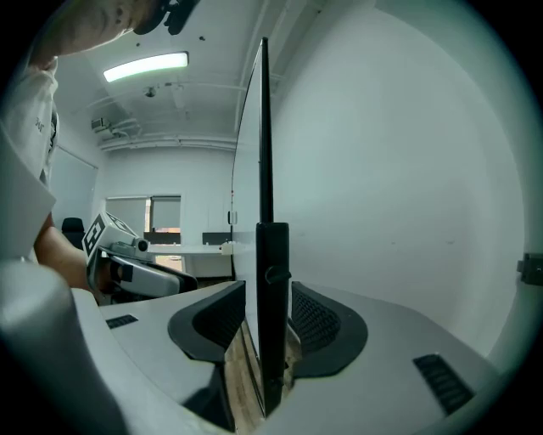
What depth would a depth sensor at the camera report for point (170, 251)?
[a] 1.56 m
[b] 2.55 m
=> a
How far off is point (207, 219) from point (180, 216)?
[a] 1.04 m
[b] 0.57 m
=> b
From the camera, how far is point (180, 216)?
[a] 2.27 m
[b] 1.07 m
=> a
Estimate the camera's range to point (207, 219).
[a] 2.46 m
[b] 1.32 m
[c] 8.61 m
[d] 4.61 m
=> a
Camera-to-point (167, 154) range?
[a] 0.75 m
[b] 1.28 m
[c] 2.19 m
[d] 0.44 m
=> c
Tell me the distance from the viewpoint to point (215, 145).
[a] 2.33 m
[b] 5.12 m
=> a
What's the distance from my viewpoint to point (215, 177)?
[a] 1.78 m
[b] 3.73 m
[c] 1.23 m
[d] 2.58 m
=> d
